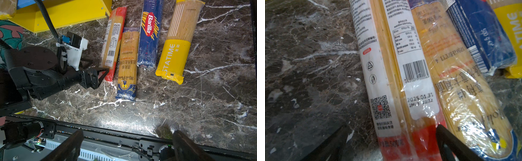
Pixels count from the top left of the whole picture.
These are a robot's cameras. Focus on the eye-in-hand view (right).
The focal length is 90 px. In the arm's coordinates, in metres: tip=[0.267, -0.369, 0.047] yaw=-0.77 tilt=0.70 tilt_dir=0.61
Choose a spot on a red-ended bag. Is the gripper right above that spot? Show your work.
Red-ended bag: at (404, 83)
Going straight down, the gripper lands at: (389, 129)
Offset right in the image ≈ 0.015 m
Offset up in the image ≈ 0.045 m
Image right, in the arm's axes = (cos(yaw), sin(yaw)) = (cos(-0.77), sin(-0.77)) = (0.718, -0.696)
Image up, in the arm's axes = (-sin(yaw), cos(yaw)) = (0.696, 0.718)
Move = offset right * image right + offset up * image up = 0.015 * (0.718, -0.696) + 0.045 * (0.696, 0.718) = (0.042, 0.022) m
Target = tip + move = (0.267, -0.369) + (0.042, 0.022) = (0.309, -0.347) m
Distance to move = sqrt(0.042^2 + 0.022^2) = 0.047 m
Lined up (within 0.02 m)? 0.047 >= 0.02, so no
